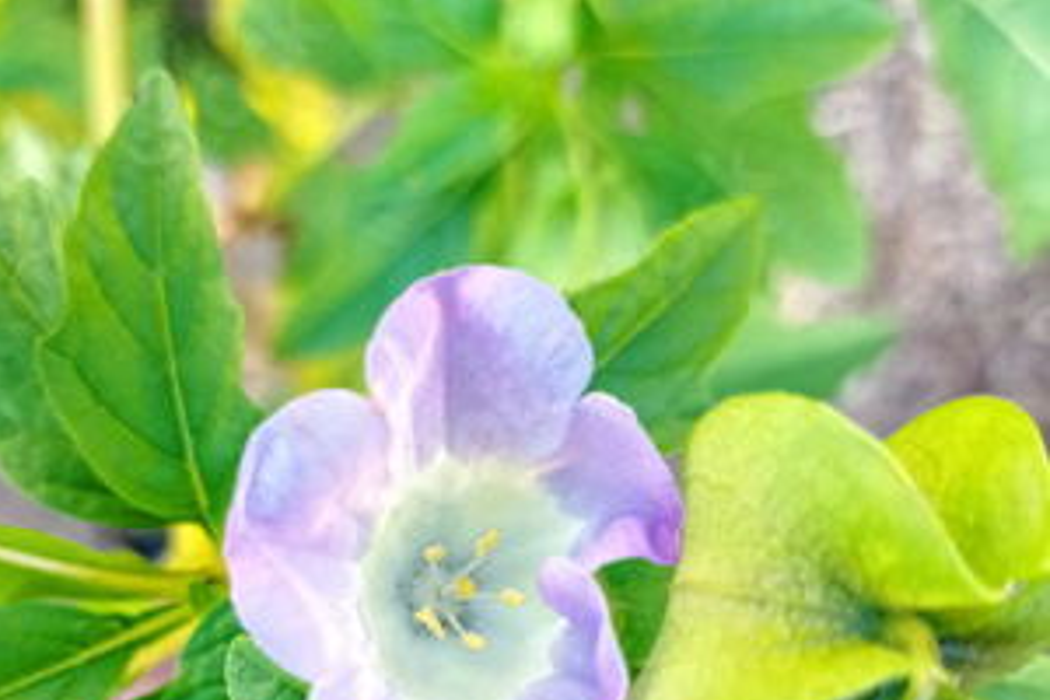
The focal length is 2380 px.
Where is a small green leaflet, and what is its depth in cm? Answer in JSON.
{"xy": [152, 323], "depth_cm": 13.9}
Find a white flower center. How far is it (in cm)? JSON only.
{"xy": [463, 586], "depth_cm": 13.9}
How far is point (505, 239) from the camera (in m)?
0.20
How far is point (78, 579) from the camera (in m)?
0.15
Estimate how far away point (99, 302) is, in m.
0.14
